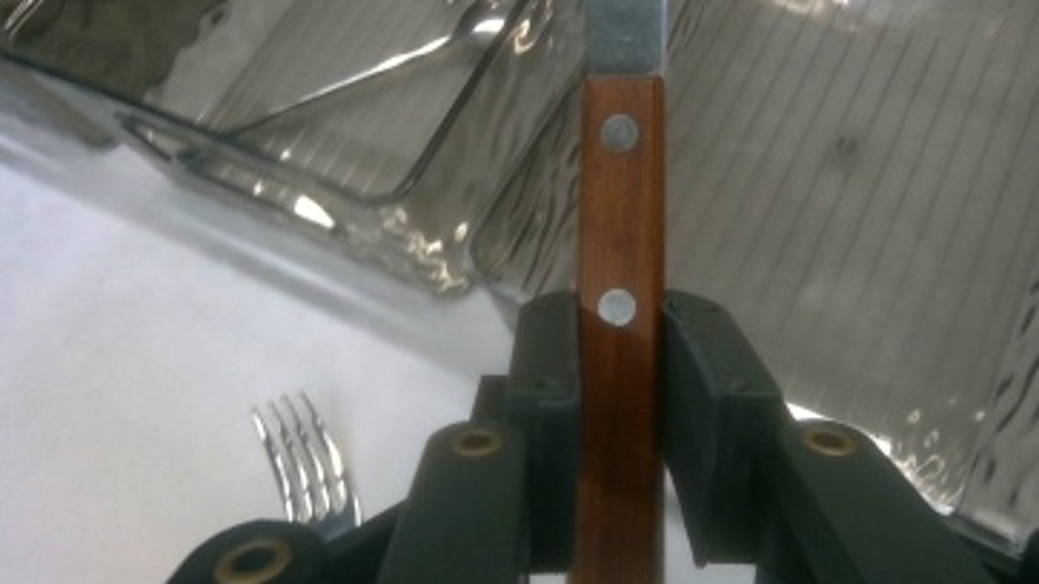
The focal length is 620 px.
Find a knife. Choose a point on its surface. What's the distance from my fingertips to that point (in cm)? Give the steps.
Where the fingertips would meet: pixel (612, 334), depth ≈ 11.2 cm
Knife: pixel (619, 241), depth ≈ 8.5 cm
Ahead = object depth − fingertip depth = 8.5 − 11.2 = -2.7 cm
Right of the fingertips ≈ -0.1 cm
Down from the fingertips ≈ -1.4 cm
Straight-line distance = √(ahead² + right² + down²) = √((-2.7)² + (-0.1)² + (-1.4)²) = 3.0 cm
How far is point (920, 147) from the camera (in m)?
0.235
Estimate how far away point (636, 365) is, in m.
0.085
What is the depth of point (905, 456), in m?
0.198
